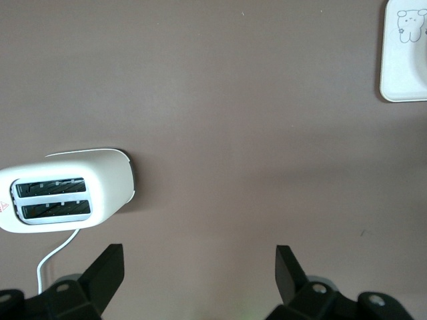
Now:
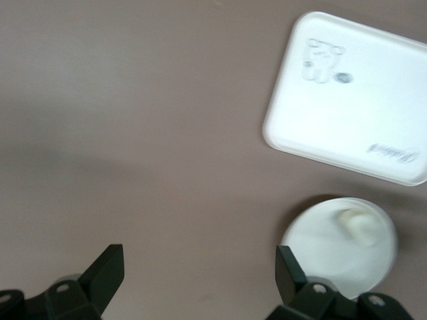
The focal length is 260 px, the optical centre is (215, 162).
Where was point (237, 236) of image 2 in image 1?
[378, 177]
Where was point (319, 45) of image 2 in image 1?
[406, 14]
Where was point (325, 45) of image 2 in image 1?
[412, 11]
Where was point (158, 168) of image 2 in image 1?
[307, 143]
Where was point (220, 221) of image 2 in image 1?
[362, 169]
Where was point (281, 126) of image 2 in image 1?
[392, 83]
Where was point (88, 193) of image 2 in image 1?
[261, 177]
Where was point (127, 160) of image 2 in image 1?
[283, 145]
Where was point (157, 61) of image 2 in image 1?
[289, 68]
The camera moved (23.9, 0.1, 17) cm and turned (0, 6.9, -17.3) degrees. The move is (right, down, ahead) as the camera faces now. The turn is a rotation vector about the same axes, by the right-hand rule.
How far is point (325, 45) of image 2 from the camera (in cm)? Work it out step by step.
In image 1: (412, 11)
Lens distortion: small
Corrected for the turn = (412, 11) rotated by (0, -6.9, 17.3) degrees = (399, 79)
Disparity in x = 399 − 325 = 74 px
Pixels from centre = 399 − 215 = 184 px
Depth = (focal length × move right − pixels from centre × move ahead) / disparity = (260 × 23.9 − 184 × 17) / 74 = (6214 − 3128) / 74 = 3086 / 74 = 41.7 cm
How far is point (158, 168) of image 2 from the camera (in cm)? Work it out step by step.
In image 1: (307, 143)
Lens distortion: small
Corrected for the turn = (307, 143) rotated by (0, -6.9, 17.3) degrees = (275, 166)
Disparity in x = 275 − 158 = 117 px
Pixels from centre = 275 − 215 = 60 px
Depth = (focal length × move right − pixels from centre × move ahead) / disparity = (260 × 23.9 − 60 × 17) / 117 = (6214 − 1020) / 117 = 5194 / 117 = 44.4 cm
